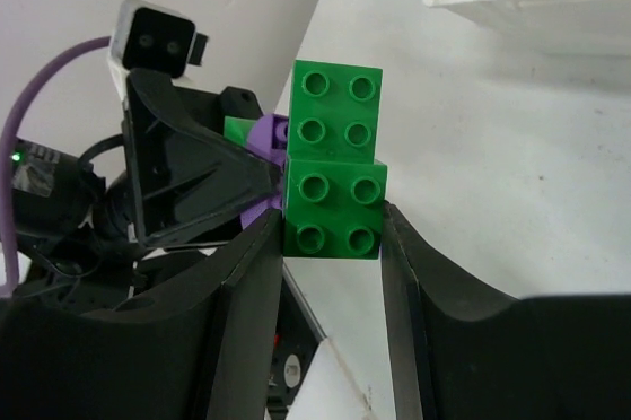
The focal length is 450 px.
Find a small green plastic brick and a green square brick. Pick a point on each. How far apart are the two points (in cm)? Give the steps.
Small green plastic brick: pixel (237, 129), depth ≈ 23.5 cm
Green square brick: pixel (335, 199), depth ≈ 14.1 cm
Offset in the image plane ≈ 6.1 cm
Depth offset = 23.5 - 14.1 = 9.4 cm
Distance = √(offset in the image plane² + depth offset²) = √(6.1² + 9.4²) = 11.2 cm
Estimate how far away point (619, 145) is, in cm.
23.4
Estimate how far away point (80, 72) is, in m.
0.603
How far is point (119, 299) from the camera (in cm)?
33.2
